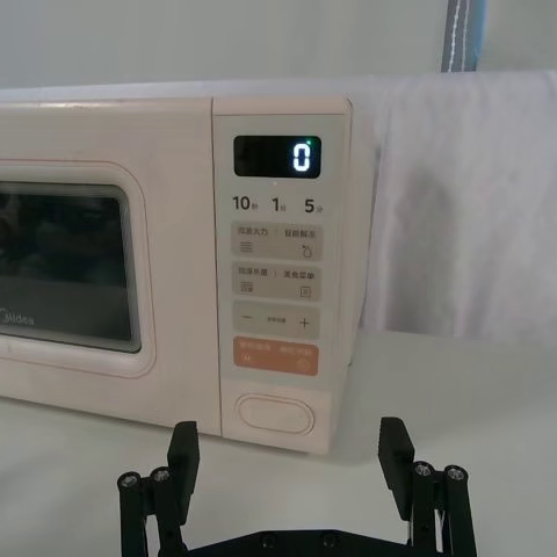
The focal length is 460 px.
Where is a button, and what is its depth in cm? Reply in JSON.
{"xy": [261, 411], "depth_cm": 33.2}
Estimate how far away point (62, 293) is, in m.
0.35
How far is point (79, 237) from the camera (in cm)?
33.3
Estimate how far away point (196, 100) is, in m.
0.28
